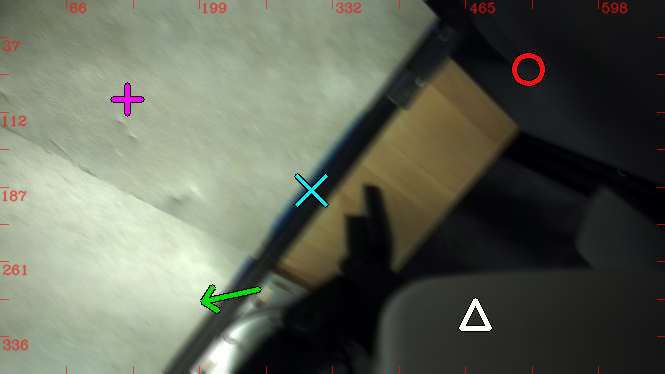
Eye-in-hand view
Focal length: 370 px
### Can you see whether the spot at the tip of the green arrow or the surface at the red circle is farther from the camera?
spot at the tip of the green arrow

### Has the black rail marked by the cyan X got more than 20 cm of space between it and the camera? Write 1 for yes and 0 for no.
1

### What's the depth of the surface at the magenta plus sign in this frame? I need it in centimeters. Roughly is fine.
32

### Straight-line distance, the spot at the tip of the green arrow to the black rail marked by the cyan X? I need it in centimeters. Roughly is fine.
18

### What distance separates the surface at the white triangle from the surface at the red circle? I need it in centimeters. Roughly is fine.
31

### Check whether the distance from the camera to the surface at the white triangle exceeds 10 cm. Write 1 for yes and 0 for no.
0

